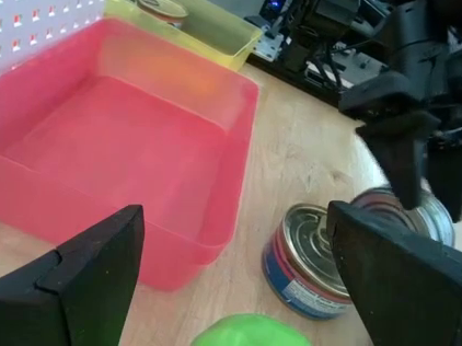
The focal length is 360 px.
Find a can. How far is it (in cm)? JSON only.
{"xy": [299, 265], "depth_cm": 25.2}
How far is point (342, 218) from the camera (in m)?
0.095
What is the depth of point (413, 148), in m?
0.274
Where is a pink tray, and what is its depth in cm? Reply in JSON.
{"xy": [108, 127], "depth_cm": 35.5}
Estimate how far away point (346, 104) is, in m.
0.287
